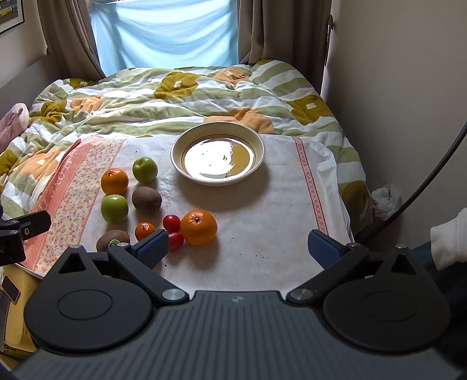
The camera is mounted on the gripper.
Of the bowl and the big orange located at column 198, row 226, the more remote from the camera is the bowl.
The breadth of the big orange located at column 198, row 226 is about 6 cm.
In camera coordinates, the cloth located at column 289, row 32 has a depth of 110 cm.
